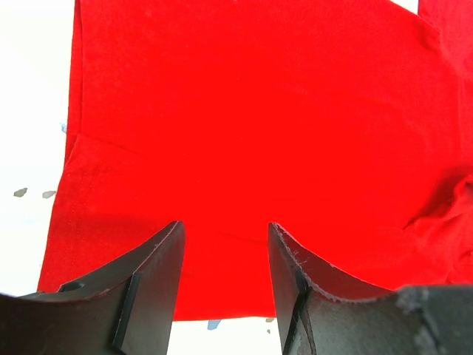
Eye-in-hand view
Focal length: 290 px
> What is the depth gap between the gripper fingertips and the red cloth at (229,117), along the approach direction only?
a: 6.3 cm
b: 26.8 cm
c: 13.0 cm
c: 13.0 cm
